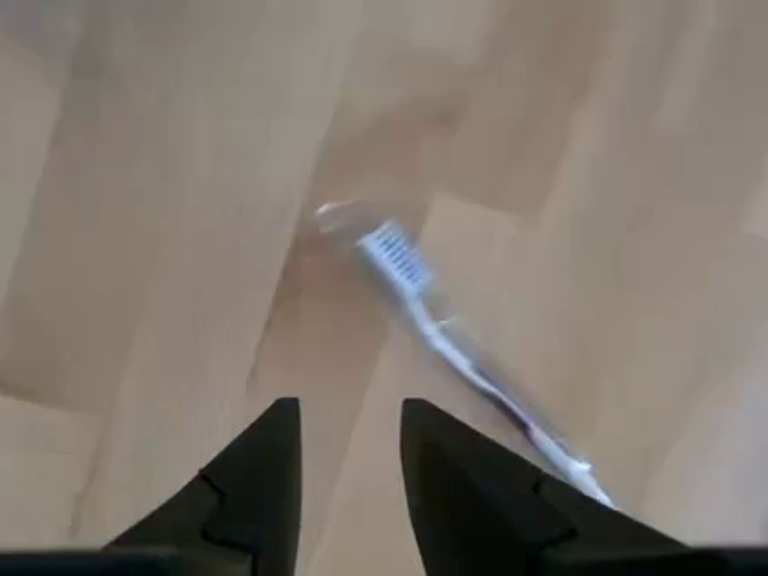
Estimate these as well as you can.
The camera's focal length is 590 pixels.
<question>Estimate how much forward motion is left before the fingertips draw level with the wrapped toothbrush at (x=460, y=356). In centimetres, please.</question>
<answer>12.2</answer>
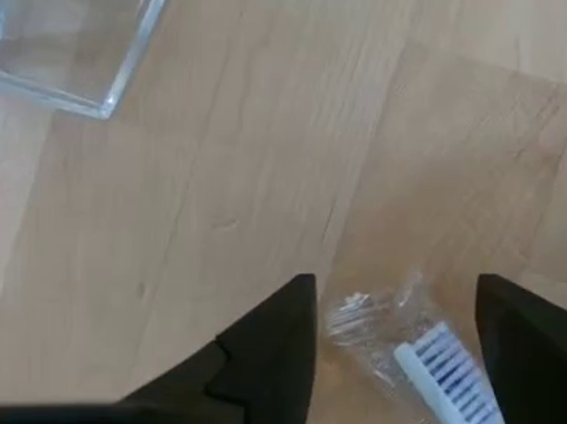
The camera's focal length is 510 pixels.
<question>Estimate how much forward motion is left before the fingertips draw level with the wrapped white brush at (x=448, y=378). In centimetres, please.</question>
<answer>0.6</answer>
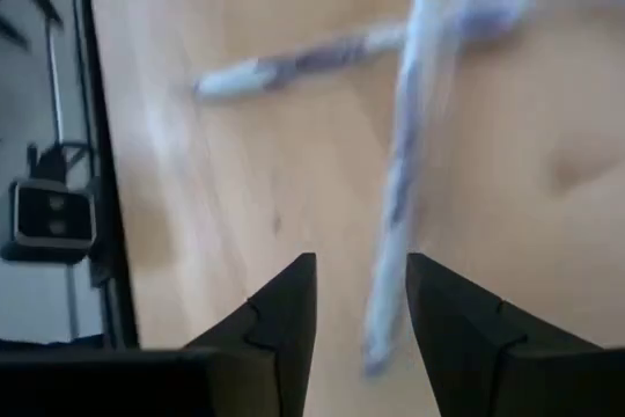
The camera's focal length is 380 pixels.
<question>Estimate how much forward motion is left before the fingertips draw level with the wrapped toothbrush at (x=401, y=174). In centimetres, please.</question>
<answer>4.9</answer>
